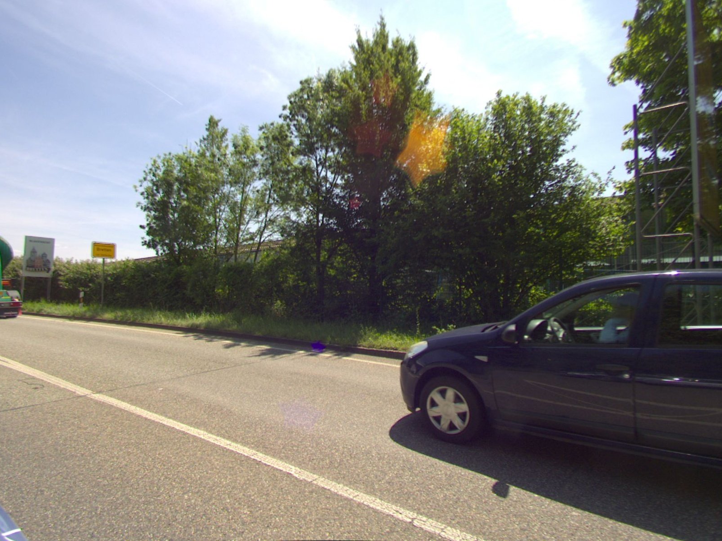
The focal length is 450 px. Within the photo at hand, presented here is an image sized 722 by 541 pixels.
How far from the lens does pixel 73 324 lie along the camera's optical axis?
1706cm

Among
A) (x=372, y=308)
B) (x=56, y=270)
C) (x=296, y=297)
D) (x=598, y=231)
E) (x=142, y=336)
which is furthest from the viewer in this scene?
(x=56, y=270)

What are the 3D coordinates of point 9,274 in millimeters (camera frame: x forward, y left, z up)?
(17609, 14430, -147)

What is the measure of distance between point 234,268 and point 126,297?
274 inches

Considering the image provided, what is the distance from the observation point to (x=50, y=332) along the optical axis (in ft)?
46.4

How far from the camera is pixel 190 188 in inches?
826

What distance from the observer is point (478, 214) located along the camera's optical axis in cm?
1134

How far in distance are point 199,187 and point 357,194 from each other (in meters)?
7.30

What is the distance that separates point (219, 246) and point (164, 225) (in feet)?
14.2

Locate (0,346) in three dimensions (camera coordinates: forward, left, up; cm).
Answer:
(1042, 879, -180)

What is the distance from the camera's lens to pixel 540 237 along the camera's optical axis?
1106 centimetres

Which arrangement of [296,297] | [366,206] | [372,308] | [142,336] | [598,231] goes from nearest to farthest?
1. [598,231]
2. [142,336]
3. [366,206]
4. [372,308]
5. [296,297]

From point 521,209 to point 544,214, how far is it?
0.75 meters

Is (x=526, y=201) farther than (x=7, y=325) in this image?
No

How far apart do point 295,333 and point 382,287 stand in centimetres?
373

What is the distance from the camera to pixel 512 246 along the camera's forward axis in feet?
36.5

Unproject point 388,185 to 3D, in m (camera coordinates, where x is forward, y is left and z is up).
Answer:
(14.90, -0.88, 2.74)

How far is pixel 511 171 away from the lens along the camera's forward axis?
1203 centimetres

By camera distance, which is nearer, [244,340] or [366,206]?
[244,340]

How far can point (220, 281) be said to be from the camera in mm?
17552

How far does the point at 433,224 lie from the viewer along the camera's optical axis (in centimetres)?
1235

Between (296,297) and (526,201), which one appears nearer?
(526,201)

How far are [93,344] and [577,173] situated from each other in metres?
12.2
